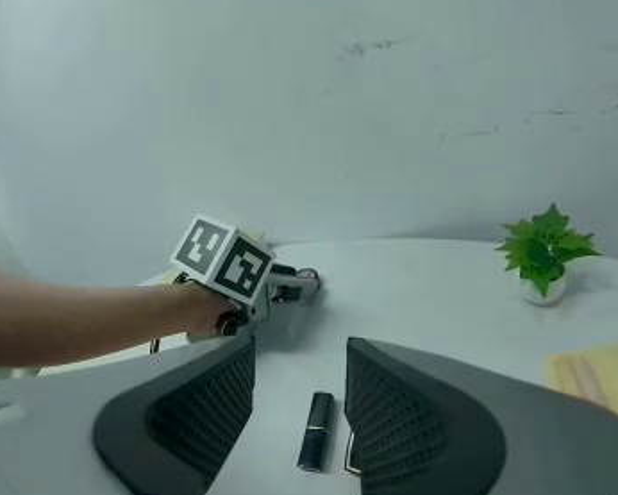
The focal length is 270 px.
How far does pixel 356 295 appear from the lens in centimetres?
39.0

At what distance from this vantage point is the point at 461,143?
0.353 meters

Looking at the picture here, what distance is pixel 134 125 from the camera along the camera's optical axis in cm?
51.2

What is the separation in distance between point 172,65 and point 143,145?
21.2cm

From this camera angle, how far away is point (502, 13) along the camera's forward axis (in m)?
0.230

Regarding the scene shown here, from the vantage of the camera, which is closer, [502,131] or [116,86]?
[502,131]

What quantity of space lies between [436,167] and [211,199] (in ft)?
1.470

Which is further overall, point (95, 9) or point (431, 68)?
point (95, 9)

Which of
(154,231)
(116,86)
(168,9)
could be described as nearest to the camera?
(168,9)

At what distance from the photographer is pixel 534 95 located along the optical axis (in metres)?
0.278

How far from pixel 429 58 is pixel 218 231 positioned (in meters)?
0.355

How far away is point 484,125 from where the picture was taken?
327 millimetres

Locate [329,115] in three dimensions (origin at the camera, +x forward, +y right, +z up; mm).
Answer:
(388, 33, 205)

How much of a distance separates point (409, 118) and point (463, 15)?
0.165 meters

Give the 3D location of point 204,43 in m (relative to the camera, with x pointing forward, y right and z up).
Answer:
(0.366, -0.180, 0.343)

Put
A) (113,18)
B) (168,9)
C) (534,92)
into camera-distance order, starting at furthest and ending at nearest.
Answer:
(113,18)
(168,9)
(534,92)

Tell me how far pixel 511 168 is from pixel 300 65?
0.362 meters

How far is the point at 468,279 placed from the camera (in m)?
0.344

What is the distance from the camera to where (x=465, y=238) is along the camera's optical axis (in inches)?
17.11

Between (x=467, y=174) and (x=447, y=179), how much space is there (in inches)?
1.26

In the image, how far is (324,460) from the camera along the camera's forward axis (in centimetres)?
21.9

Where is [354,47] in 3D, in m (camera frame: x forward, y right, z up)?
(0.318, 0.066, 0.281)
